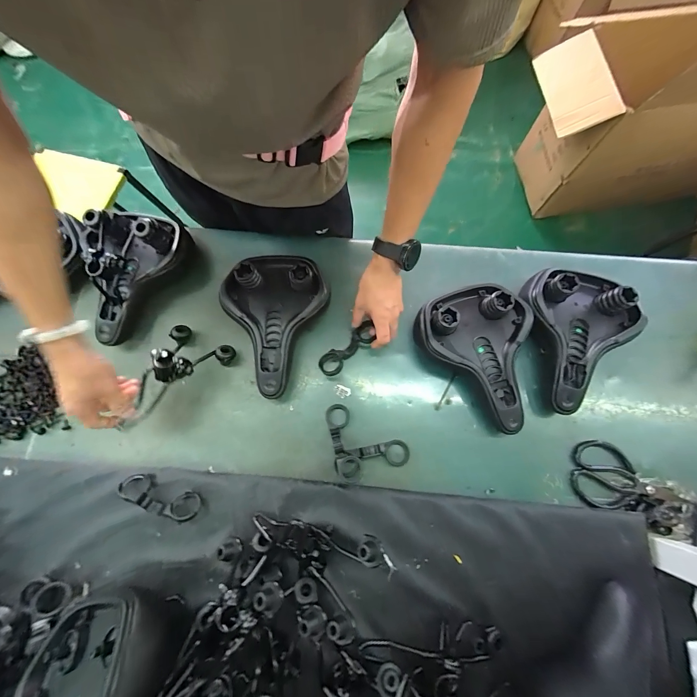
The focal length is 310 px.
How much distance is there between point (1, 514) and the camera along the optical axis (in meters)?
0.48

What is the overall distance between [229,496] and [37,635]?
0.27m

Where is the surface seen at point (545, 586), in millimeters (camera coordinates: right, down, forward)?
(276, 332, 434)

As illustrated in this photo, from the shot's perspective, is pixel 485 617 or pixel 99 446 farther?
pixel 99 446

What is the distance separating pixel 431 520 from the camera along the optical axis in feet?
1.56

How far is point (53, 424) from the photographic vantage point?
532 millimetres

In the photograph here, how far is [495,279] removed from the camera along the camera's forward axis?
593 millimetres

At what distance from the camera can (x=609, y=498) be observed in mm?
504

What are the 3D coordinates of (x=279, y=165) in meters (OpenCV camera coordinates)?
(-0.098, -0.260, 0.443)

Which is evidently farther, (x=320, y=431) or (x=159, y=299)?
(x=159, y=299)

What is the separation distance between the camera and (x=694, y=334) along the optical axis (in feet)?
1.91

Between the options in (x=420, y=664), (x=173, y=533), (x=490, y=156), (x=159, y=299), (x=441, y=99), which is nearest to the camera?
(x=441, y=99)

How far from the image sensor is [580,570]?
0.45 meters

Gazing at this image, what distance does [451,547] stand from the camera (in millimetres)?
467

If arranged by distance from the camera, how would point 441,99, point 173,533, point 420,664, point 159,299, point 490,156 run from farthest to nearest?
1. point 490,156
2. point 159,299
3. point 173,533
4. point 420,664
5. point 441,99

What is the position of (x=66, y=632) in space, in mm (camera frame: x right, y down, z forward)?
(-353, 354, 388)

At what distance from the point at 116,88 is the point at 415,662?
683 mm

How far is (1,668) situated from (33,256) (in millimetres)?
547

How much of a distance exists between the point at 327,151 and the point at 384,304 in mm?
236

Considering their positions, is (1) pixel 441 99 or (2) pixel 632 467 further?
(2) pixel 632 467

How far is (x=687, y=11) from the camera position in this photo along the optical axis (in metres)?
1.30

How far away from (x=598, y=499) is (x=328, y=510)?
0.44 m

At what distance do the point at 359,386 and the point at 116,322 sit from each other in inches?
17.60
